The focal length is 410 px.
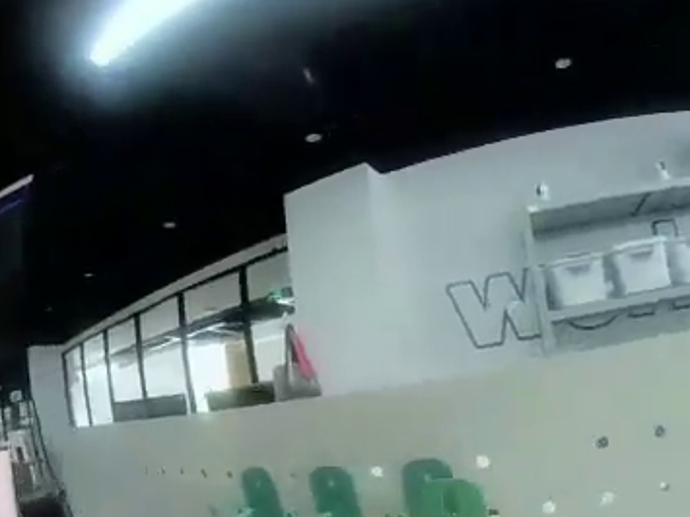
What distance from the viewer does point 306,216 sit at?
10.239 ft

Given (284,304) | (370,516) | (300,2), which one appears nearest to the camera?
(370,516)

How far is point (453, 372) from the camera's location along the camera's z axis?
2.554m

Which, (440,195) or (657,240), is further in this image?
(440,195)

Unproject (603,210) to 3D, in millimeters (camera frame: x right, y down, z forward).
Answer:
(1413, -326, 1982)

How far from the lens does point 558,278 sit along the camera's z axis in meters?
1.769

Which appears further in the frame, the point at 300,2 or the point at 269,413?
the point at 300,2

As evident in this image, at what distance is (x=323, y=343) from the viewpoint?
2.806m

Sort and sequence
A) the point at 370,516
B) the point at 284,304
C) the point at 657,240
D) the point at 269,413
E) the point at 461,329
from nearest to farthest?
the point at 370,516 < the point at 269,413 < the point at 657,240 < the point at 461,329 < the point at 284,304

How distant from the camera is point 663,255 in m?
1.498

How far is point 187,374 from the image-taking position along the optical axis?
448.7cm

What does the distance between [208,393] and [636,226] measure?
4281 mm

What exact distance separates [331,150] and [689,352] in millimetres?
2926

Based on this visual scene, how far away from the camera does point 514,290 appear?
246.5 cm

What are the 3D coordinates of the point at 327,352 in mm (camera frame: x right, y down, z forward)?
(-128, 635, 2774)

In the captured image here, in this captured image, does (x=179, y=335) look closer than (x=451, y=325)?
No

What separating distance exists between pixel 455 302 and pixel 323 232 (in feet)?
3.519

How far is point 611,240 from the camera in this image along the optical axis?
2145 mm

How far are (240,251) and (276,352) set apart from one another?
116.4 cm

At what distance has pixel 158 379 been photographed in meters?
4.835

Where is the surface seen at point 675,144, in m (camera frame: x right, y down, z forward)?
(2.126, -0.914, 2.067)

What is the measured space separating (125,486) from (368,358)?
2426mm

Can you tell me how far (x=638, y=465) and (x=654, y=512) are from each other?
0.080ft
